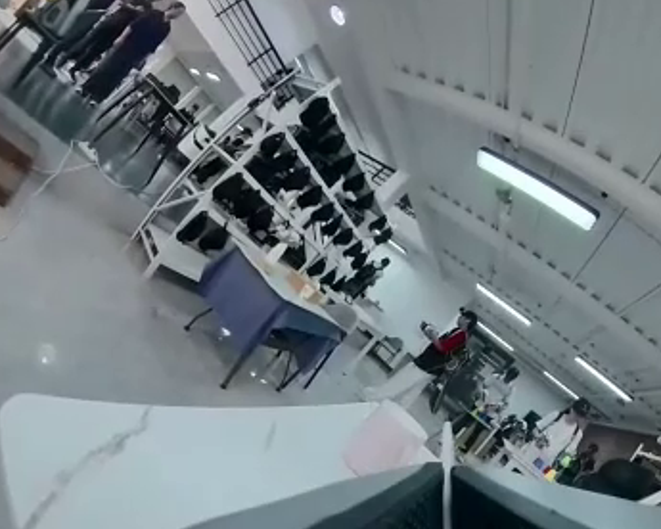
Prompt: What's the depth of point (313, 146) in this frame? [feet]
Response: Roughly 8.1 ft from the viewpoint.

Prompt: Could you figure out which of the blue table near (269, 313) and the pale cup near (384, 437) is farther away?
Response: The blue table is further away.

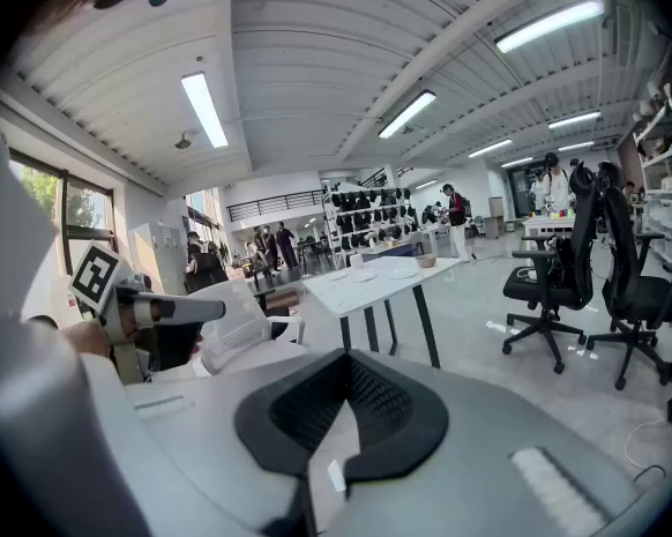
Prompt: What's the depth of the table near (368, 289) in this frame? [feet]
Response: Roughly 2.3 ft from the viewpoint.

Prompt: Could you figure out which of point (381, 266) and point (210, 125) is farther away?
Response: Point (210, 125) is further away.

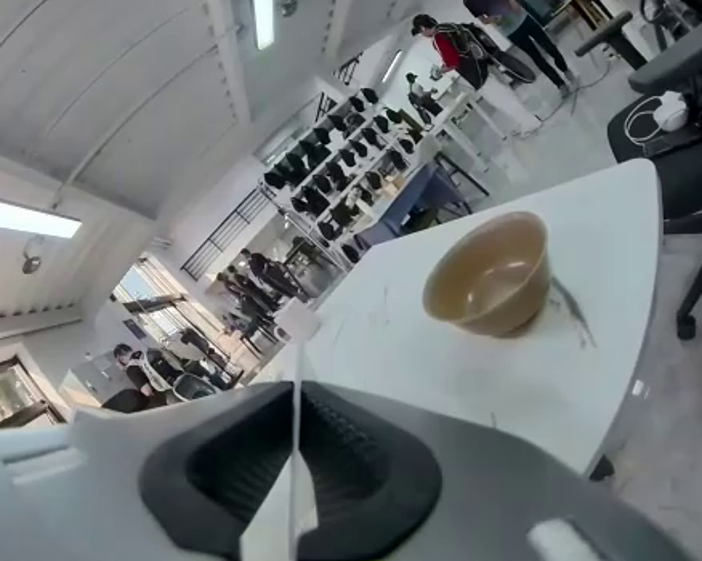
Prompt: What's the depth of point (197, 278) in this frame? [feet]
Response: Roughly 13.4 ft from the viewpoint.

Prompt: Could you figure out which of point (145, 161) and point (229, 202) is farther away?
Response: Point (229, 202) is further away.

